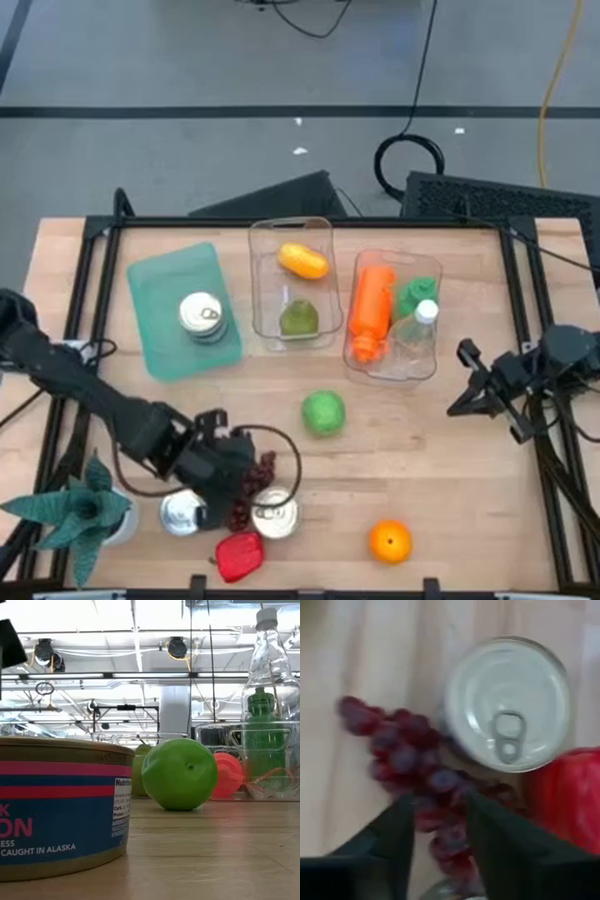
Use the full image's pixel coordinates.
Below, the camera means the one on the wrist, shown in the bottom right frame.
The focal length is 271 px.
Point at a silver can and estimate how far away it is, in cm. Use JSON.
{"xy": [505, 705], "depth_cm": 17.2}
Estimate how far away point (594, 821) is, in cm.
15.5
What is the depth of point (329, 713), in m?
0.201
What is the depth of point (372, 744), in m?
0.171
